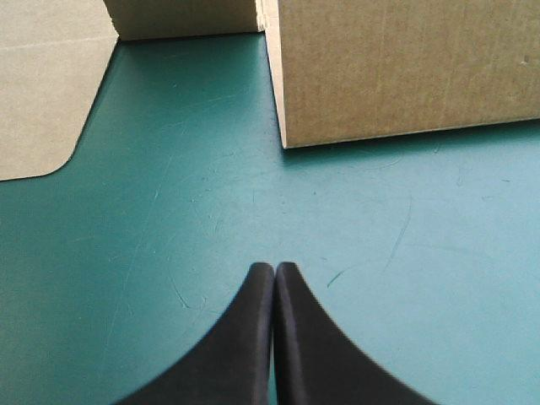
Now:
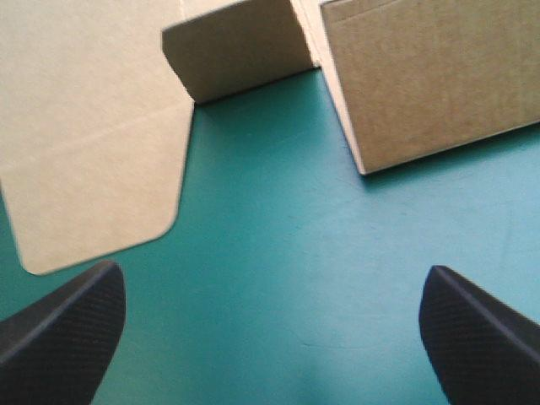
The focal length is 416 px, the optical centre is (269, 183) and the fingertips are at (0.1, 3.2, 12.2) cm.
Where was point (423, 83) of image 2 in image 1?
[362, 67]
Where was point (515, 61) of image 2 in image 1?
[449, 64]
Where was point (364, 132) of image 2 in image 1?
[296, 105]
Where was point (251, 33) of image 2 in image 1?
out of view
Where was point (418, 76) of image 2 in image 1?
[359, 58]
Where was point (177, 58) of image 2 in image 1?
out of view
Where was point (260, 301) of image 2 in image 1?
[149, 259]
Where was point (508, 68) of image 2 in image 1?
[441, 70]
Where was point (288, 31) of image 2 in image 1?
out of view
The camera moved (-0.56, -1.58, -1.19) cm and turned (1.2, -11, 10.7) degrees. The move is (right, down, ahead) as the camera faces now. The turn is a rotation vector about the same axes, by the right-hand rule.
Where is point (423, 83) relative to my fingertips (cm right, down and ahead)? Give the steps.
In image 1: (362, 67)
Lens distortion: small
Without the rotation = (362, 67) rotated by (-1.2, 11, -10.7) degrees = (425, 46)
Shift in y = 46 - 83 = -37 px
Pixels from centre = 46 - 183 = -137 px
Depth = (focal length * move down - pixels from centre * move ahead) / shift = (416 * (-1.58) - (-137) * (-1.19)) / (-37) = (-657.28 - 163.03) / (-37) = -820.31 / (-37) = 22.2 cm
Right of the camera = (x - centre x) * depth / focal length = (423 - 269) * 22.2 / 416 = 8.2 cm
Down from the camera = (y - centre y) * depth / focal length = (83 - 183) * 22.2 / 416 = -5.3 cm
Offset = (right, down, depth) - fingertips = (8.2, -5.3, 22.2) - (0.1, 3.2, 12.2) = (8.1, -8.5, 10.0) cm
Between the fingers? no
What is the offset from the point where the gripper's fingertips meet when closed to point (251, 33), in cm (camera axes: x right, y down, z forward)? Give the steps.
In image 1: out of view, so can't triangulate
Estimated depth ≈ 25.8 cm
Right of the camera = (x - centre x) * depth / focal length = (251 - 269) * 25.8 / 416 = -1.1 cm
Down from the camera = (y - centre y) * depth / focal length = (33 - 183) * 25.8 / 416 = -9.3 cm
Offset = (right, down, depth) - fingertips = (-1.1, -9.3, 25.8) - (0.1, 3.2, 12.2) = (-1.2, -12.5, 13.6) cm
Between the fingers? no
